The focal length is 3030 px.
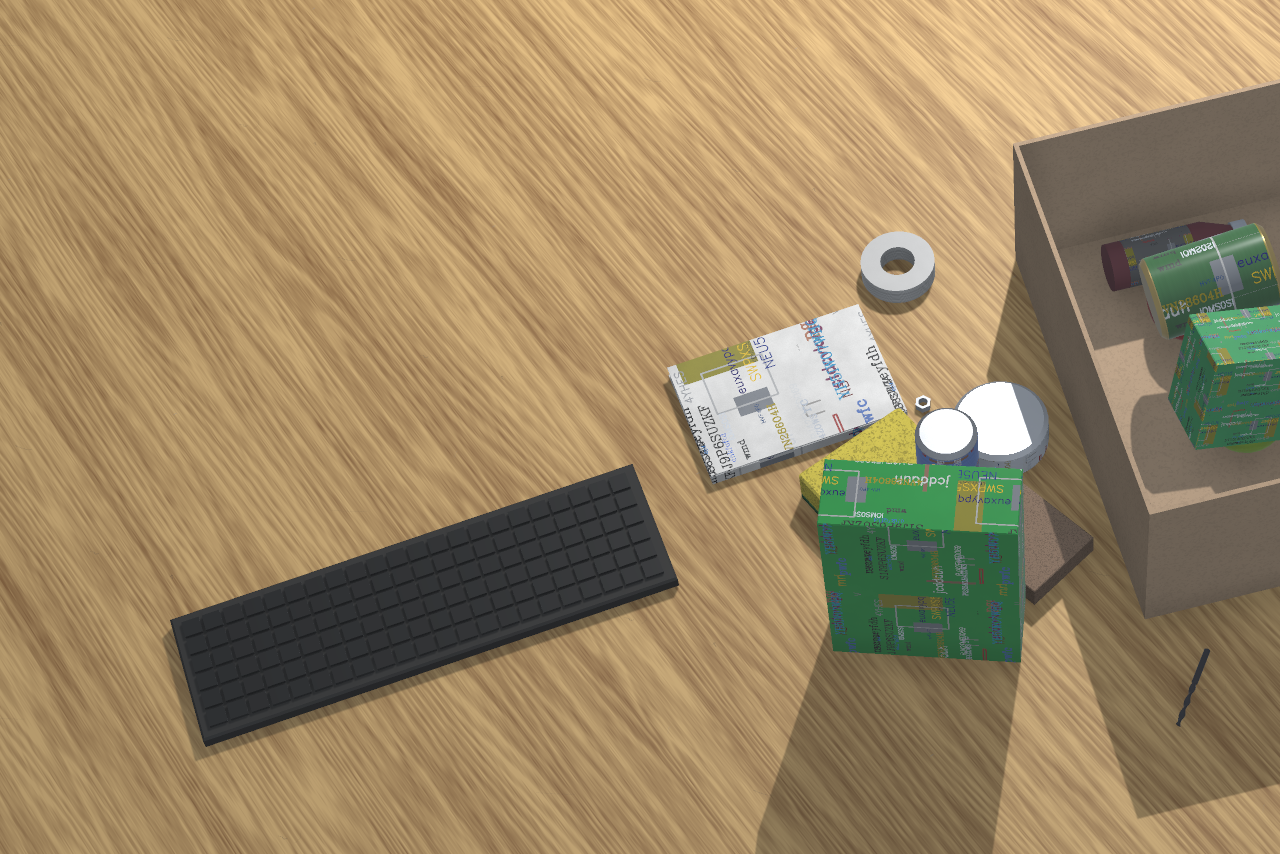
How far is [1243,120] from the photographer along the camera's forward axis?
8.879ft

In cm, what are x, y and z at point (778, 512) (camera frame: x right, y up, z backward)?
(12.3, -7.6, -268.8)

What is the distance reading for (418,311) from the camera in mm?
2857

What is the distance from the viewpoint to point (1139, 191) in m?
2.760

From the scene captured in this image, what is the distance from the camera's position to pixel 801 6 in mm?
3011

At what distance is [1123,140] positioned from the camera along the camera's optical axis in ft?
8.836

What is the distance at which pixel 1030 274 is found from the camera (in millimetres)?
2747

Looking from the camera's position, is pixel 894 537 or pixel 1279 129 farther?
pixel 1279 129

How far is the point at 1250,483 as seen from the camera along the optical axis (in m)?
2.645

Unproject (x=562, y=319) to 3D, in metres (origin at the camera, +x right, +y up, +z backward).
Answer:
(-0.072, 0.100, -2.833)

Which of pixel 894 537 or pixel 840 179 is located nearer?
pixel 894 537

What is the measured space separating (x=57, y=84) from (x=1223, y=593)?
1.288 m

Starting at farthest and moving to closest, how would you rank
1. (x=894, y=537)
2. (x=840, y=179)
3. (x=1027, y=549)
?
(x=840, y=179) → (x=1027, y=549) → (x=894, y=537)

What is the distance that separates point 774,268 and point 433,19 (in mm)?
479

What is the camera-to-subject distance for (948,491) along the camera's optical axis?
2.433m

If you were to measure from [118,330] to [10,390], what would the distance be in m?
0.116

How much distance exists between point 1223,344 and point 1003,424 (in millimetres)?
239
